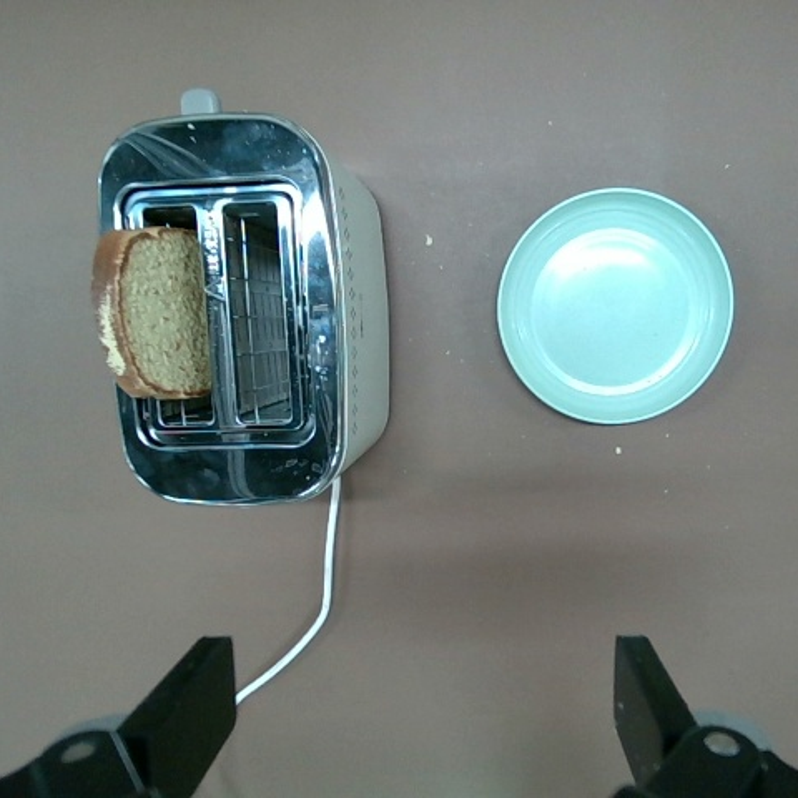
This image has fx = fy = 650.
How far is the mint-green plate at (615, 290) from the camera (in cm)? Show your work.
Actual span ≈ 19.8 cm
Opposite edges: (615, 188), (615, 423)
Span in pixels = 423 − 188 = 235 px
Depth = focal length × actual span / span in pixels = 650 × 19.8 / 235 = 54.8 cm
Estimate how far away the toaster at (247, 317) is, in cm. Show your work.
Actual span ≈ 24.3 cm
Opposite edges: (232, 114), (262, 503)
Span in pixels = √((262 − 232)² + (503 − 114)²) = 390 px
Depth = focal length × actual span / span in pixels = 650 × 24.3 / 390 = 40.5 cm
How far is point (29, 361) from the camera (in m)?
0.605
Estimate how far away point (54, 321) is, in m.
0.599
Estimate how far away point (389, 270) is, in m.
0.576
